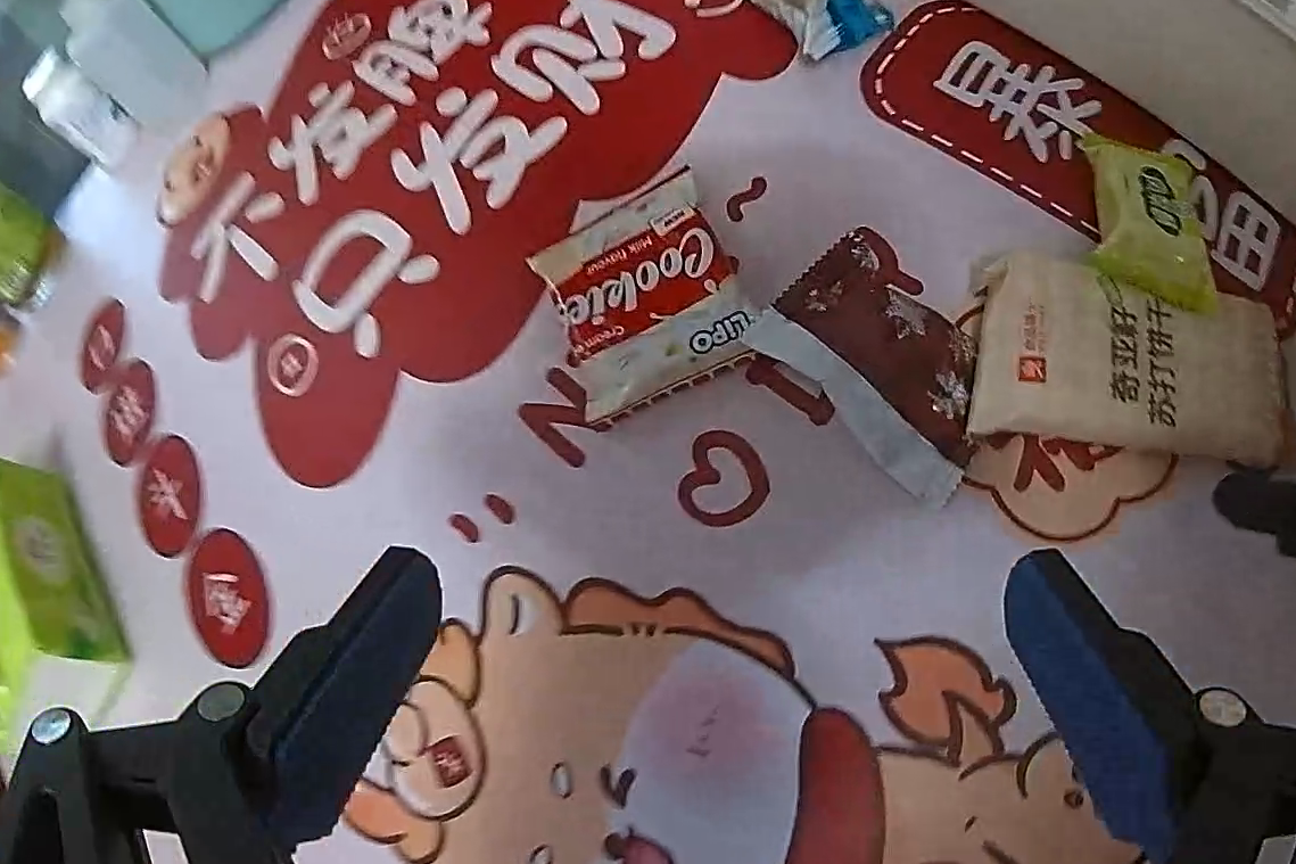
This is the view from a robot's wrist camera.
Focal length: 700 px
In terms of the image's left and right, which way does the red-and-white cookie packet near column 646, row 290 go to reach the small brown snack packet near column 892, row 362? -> Right
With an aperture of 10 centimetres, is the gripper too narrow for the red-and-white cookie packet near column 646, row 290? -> No
